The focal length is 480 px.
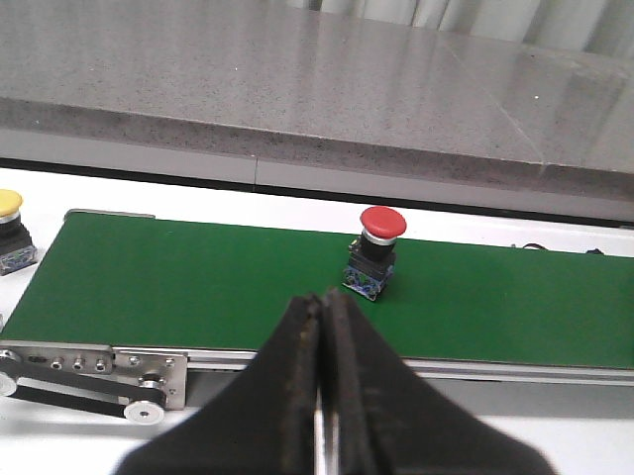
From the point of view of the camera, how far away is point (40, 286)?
1.232 ft

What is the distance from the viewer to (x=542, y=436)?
0.42m

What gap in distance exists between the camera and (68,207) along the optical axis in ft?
1.84

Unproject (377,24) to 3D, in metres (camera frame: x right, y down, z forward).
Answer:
(0.136, -0.433, 1.103)

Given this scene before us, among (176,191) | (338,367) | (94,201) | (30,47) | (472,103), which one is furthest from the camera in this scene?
(472,103)

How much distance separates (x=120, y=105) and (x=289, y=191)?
9.13 inches

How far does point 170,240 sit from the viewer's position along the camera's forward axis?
0.44 metres

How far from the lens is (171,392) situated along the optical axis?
1.226ft

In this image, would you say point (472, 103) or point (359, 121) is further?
point (472, 103)

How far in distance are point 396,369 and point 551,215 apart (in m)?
0.70

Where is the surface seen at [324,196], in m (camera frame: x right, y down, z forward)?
(0.009, -0.026, 0.665)

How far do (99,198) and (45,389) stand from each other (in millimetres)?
289

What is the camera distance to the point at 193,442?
6.1 centimetres

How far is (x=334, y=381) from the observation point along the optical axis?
96 mm

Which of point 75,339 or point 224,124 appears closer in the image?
point 75,339

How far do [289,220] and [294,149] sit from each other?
88 mm

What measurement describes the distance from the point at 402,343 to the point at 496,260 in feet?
0.53

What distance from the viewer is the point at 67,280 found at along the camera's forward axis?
1.262ft

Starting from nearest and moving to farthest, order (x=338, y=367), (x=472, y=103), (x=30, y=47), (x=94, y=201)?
(x=338, y=367) → (x=94, y=201) → (x=30, y=47) → (x=472, y=103)

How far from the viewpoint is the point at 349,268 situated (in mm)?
417

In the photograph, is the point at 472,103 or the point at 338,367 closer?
the point at 338,367

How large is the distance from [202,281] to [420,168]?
1.115 ft

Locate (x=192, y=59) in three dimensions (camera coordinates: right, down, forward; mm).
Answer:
(-188, -234, 732)
